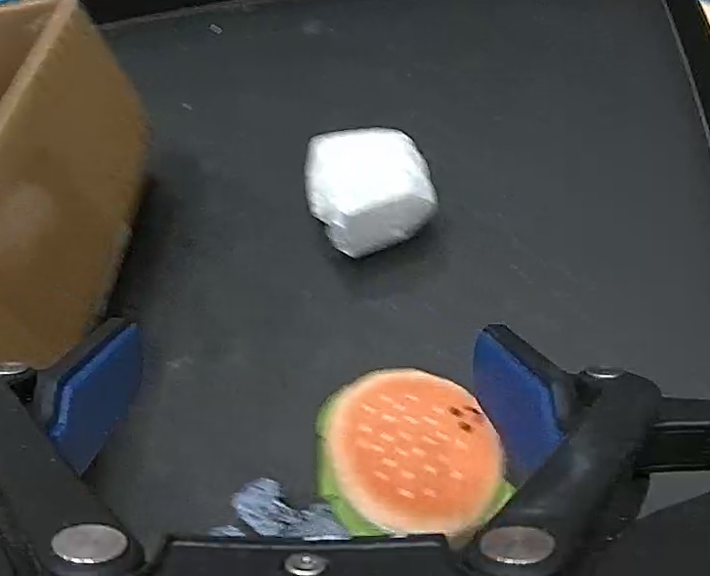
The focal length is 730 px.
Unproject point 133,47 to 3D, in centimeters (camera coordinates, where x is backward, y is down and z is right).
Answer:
(-38.1, -13.4, -12.5)

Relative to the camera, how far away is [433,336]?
0.828 ft

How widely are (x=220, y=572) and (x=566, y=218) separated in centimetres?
23.4

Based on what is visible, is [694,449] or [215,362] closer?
[694,449]

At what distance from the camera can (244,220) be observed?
0.296 meters

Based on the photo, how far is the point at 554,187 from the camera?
0.904 feet

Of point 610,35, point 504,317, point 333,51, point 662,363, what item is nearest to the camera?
point 662,363

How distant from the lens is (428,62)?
0.325m

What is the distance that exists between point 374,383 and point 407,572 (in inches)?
6.31

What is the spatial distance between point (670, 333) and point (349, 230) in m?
0.119

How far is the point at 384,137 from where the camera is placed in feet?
0.886

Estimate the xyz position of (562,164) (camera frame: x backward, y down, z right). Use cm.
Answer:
(-28.1, -4.7, 8.3)

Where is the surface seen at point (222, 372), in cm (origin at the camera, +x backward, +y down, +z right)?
(-25.9, 3.1, -4.7)

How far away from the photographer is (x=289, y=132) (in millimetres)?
318

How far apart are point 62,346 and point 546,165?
19.4cm

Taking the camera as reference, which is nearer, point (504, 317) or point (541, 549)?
point (541, 549)

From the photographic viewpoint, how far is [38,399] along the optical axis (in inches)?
3.65

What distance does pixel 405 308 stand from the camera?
0.261 metres

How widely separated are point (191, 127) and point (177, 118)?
12 mm

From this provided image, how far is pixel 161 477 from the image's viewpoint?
239 millimetres

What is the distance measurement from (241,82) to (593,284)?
196 mm

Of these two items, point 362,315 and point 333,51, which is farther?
point 333,51

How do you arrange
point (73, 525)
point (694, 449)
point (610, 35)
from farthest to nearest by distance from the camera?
point (610, 35) > point (694, 449) > point (73, 525)
